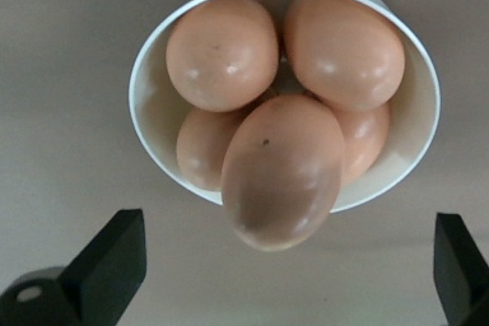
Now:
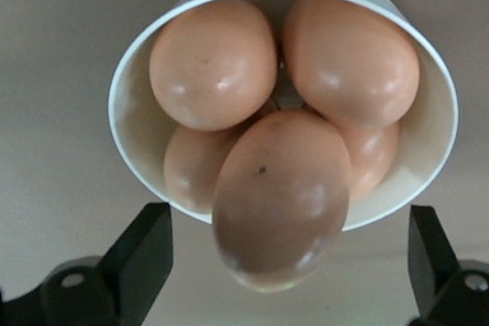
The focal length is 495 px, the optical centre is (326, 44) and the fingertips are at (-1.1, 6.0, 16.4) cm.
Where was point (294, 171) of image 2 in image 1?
[294, 142]
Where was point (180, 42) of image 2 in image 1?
[194, 31]
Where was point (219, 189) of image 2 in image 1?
[228, 160]
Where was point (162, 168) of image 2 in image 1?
[175, 151]
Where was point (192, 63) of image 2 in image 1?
[205, 49]
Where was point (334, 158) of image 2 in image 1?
[329, 134]
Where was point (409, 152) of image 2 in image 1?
[398, 137]
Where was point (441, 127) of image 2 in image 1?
[426, 112]
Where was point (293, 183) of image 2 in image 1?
[293, 152]
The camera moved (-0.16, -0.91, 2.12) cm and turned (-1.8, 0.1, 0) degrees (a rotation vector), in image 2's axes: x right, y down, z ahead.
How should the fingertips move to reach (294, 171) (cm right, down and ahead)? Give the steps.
Match in image 1: (294, 142)
Lens distortion: small
With the camera's turn undone = (294, 142) rotated by (1.8, -0.1, 0) degrees = (293, 126)
Parallax in y = 126 − 171 = -45 px
Pixels from centre = 126 − 44 = 82 px
Depth = (focal length × move down − pixels from centre × move ahead) / parallax = (495 × (-0.91) − 82 × 2.12) / (-45) = (-450.45 − 173.84) / (-45) = -624.29 / (-45) = 13.9 cm
Right of the camera = (x − centre x) × depth / focal length = (294 − 326) × 13.9 / 495 = -0.9 cm
Down from the camera = (y − centre y) × depth / focal length = (171 − 44) × 13.9 / 495 = 3.6 cm
From the fingertips = (right, down, depth) − fingertips = (-0.9, 3.6, 13.9) − (-1.1, 6.0, 16.4) = (0.2, -2.4, -2.5) cm
Is that point where the fingertips would close? no
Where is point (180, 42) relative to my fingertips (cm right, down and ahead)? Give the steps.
Match in image 1: (194, 31)
Lens distortion: small
With the camera's turn undone = (194, 31) rotated by (1.8, -0.1, 0) degrees = (193, 15)
Parallax in y = 15 − 42 = -27 px
Pixels from centre = 15 − 44 = -29 px
Depth = (focal length × move down − pixels from centre × move ahead) / parallax = (495 × (-0.91) − (-29) × 2.12) / (-27) = (-450.45 − (-61.48)) / (-27) = -388.97 / (-27) = 14.4 cm
Right of the camera = (x − centre x) × depth / focal length = (180 − 326) × 14.4 / 495 = -4.2 cm
Down from the camera = (y − centre y) × depth / focal length = (42 − 44) × 14.4 / 495 = -0.1 cm
From the fingertips = (right, down, depth) − fingertips = (-4.2, -0.1, 14.4) − (-1.1, 6.0, 16.4) = (-3.1, -6.1, -2.0) cm
Is that point where the fingertips would close? no
